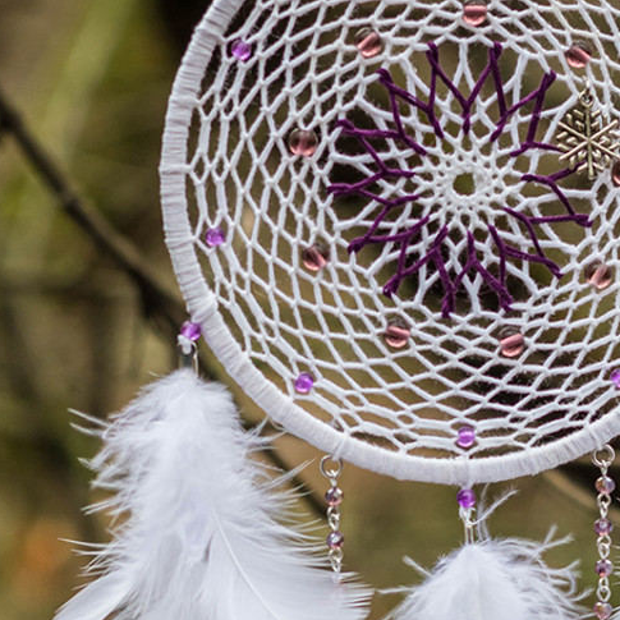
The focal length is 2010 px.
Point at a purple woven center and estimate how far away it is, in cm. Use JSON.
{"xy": [457, 187], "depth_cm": 53.9}
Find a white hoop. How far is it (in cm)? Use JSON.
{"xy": [349, 293], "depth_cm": 55.6}
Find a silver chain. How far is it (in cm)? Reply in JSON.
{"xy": [602, 592], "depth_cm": 52.4}
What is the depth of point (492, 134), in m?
0.531
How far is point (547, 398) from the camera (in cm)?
54.6
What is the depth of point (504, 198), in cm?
53.2
